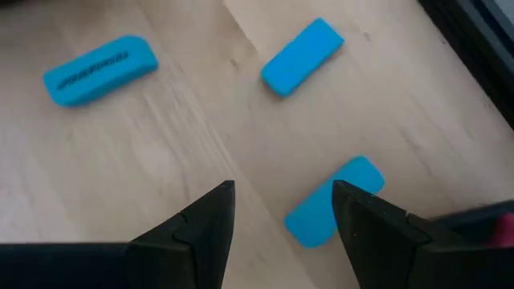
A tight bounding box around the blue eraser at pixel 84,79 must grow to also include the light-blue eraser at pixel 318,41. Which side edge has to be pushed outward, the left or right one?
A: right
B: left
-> A: right
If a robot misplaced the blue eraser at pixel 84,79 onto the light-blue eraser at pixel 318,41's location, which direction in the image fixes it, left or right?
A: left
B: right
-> A: left
